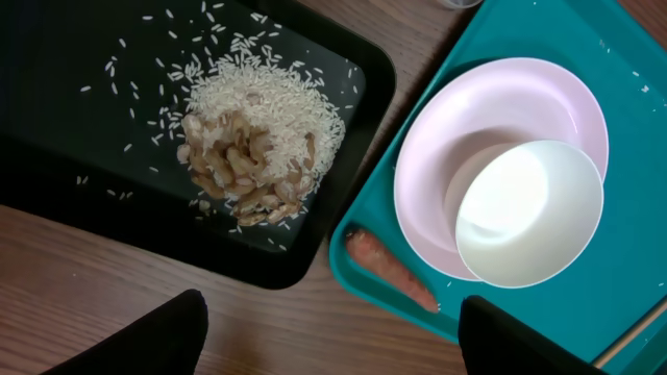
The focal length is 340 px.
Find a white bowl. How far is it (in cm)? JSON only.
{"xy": [530, 213], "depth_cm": 29.6}
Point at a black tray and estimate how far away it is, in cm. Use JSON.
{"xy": [63, 156], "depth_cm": 23.9}
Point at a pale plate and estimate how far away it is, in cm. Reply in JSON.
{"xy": [448, 136], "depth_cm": 27.0}
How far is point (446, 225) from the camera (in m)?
0.295
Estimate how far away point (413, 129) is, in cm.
25.5
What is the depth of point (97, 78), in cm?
22.7
